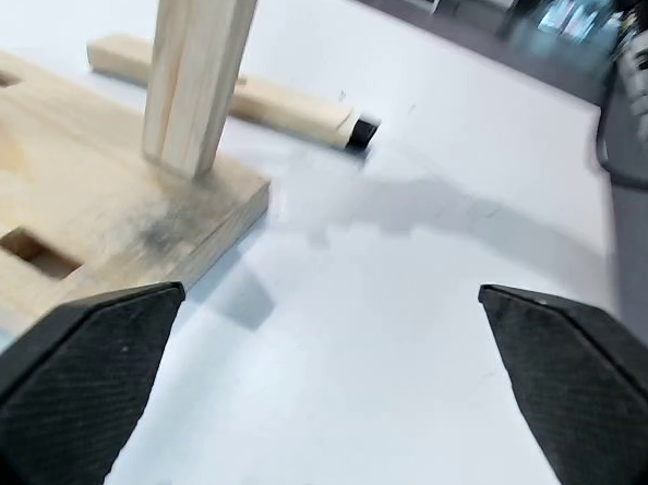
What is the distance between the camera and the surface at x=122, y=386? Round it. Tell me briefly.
About 3 inches.
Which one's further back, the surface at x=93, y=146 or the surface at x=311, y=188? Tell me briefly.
Probably the surface at x=311, y=188.
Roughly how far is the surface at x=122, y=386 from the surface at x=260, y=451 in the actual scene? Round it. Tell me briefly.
I get 3 inches.
